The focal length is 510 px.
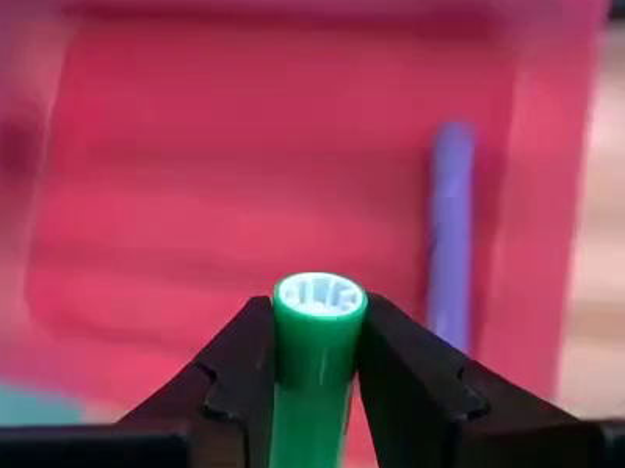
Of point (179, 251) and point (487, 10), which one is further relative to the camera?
point (179, 251)

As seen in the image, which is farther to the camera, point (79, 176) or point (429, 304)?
point (79, 176)

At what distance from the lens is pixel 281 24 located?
24.5 cm

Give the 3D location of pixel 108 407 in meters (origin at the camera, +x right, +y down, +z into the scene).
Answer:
(-0.103, 0.088, 0.250)

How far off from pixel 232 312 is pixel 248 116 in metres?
0.096

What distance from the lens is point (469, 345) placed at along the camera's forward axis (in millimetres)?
226

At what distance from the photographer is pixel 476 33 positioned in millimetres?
230

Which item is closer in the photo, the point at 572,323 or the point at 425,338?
the point at 425,338

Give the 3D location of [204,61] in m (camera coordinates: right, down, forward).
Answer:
(-0.055, -0.087, 0.252)

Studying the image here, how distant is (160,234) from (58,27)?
12.2 cm

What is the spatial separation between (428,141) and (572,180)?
0.210 feet

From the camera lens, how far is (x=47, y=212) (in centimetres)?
25.8

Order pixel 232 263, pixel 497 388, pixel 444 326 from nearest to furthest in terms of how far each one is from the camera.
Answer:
1. pixel 497 388
2. pixel 444 326
3. pixel 232 263

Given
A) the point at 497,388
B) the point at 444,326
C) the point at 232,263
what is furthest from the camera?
the point at 232,263

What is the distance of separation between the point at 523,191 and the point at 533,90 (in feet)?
0.150

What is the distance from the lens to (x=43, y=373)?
25.5 centimetres

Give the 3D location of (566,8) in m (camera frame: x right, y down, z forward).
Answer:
(0.095, -0.085, 0.197)

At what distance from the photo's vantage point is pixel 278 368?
0.094 metres

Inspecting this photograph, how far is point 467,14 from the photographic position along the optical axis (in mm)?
222

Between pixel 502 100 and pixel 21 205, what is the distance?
0.243 metres

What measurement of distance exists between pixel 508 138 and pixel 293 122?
0.322ft

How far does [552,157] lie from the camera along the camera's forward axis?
0.764ft

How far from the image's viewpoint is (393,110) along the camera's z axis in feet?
0.796
